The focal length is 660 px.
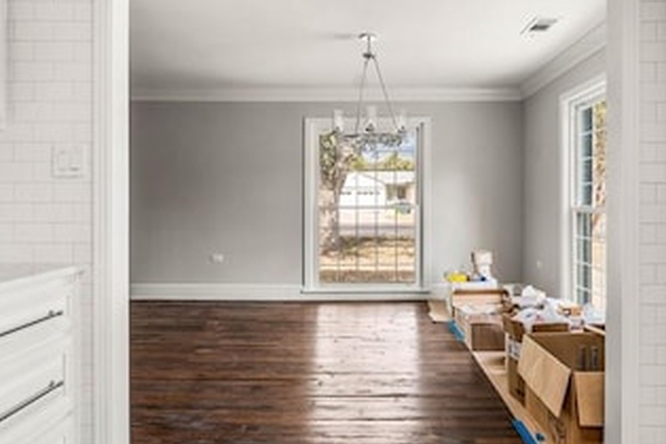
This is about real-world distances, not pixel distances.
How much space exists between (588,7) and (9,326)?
407 centimetres

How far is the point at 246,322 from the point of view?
6406 mm

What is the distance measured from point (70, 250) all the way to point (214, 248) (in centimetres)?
562

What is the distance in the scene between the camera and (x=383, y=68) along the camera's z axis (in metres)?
6.57

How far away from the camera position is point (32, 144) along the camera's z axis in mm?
2445

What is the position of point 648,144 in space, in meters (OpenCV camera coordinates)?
(1.14, -0.28, 2.32)

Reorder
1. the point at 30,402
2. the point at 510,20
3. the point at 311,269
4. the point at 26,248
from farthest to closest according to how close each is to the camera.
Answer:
the point at 311,269, the point at 510,20, the point at 26,248, the point at 30,402

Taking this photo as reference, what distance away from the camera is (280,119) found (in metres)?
7.89

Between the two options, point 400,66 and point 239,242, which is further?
point 239,242

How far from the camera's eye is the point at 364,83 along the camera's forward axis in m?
7.40

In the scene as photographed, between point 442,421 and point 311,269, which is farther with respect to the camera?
point 311,269

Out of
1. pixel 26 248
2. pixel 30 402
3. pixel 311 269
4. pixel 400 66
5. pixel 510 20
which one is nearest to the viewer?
pixel 30 402

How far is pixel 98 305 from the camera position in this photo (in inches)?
95.6

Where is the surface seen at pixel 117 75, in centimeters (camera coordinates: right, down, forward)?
(-79, -54, 246)

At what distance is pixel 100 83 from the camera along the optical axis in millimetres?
2421

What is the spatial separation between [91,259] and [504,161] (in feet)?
20.3

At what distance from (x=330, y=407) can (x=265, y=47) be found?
3.36 meters

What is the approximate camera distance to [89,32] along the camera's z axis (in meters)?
2.42

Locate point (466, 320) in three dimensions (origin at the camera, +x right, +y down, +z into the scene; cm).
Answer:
(107, 78, 525)

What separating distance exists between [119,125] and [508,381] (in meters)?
2.70

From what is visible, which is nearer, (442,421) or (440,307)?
(442,421)

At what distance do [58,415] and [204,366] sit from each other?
2405 millimetres

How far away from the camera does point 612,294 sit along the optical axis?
7.95 feet
